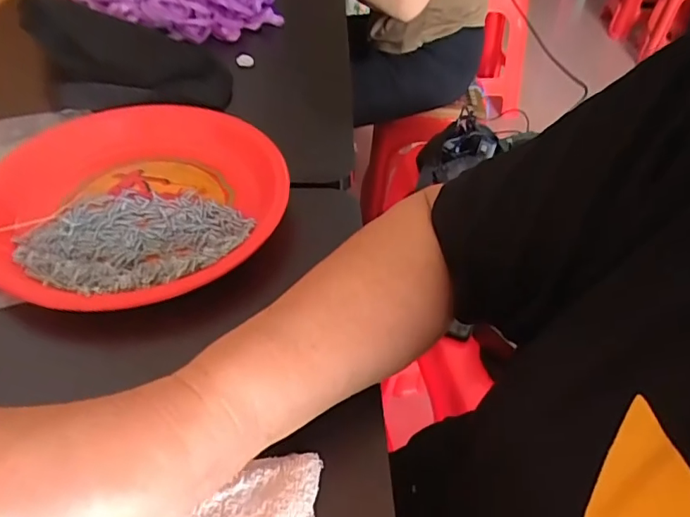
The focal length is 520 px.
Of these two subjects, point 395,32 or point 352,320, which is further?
point 395,32

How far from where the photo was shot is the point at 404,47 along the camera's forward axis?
3.555ft

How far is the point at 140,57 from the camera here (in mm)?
534

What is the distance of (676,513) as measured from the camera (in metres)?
0.17

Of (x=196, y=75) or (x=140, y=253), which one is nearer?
(x=140, y=253)

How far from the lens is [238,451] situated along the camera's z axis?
0.22m

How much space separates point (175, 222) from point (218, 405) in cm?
24.1

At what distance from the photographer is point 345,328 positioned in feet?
0.88

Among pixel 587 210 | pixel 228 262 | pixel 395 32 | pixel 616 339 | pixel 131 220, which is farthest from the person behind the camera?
pixel 395 32

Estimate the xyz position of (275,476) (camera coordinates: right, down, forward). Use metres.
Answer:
(-0.034, 0.110, 0.264)

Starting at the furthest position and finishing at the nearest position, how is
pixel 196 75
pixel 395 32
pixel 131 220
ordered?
pixel 395 32, pixel 196 75, pixel 131 220

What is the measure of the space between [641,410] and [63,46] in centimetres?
60.2

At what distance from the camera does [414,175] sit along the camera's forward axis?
1.01 meters

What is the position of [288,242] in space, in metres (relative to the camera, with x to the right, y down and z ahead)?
(-0.043, -0.012, 0.402)

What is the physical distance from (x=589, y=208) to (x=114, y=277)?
0.999ft

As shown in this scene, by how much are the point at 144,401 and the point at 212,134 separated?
330 mm

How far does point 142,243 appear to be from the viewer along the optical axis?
1.318 ft

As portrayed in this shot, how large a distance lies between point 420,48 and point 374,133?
210 mm

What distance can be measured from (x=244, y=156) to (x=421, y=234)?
0.21 metres

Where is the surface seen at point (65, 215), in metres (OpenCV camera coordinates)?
(-0.215, -0.033, 0.419)

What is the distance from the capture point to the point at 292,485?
0.26m

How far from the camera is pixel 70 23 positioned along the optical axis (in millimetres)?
526

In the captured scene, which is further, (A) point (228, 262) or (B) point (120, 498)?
(A) point (228, 262)
